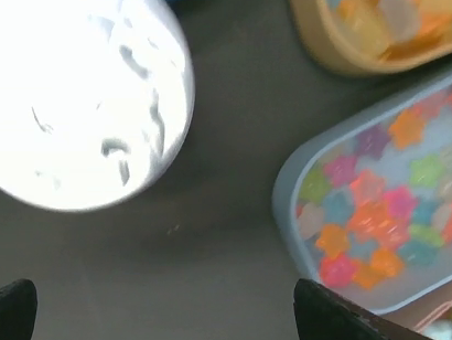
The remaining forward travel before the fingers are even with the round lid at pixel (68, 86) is 48 millimetres.
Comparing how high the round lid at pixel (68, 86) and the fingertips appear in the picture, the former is higher.
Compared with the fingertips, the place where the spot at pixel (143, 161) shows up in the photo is higher.
